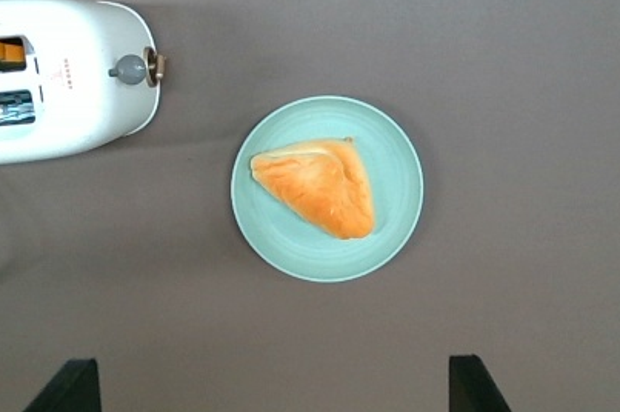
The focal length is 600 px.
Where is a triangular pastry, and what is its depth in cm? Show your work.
Position in the image: (314, 189)
Opposite edges: (277, 199), (368, 183)
Size in the image = sqrt((368 - 277)^2 + (199 - 183)^2) = 92 px
True size: about 9.5 cm
Distance from the camera = focal length * true size / size in the image = 600 * 9.5 / 92 = 62.0 cm
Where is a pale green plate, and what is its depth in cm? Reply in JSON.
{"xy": [391, 148], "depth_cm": 62.1}
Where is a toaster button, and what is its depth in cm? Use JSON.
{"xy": [130, 69], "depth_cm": 47.4}
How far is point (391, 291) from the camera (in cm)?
65.8
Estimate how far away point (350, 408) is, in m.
0.681
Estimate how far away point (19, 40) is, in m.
0.471
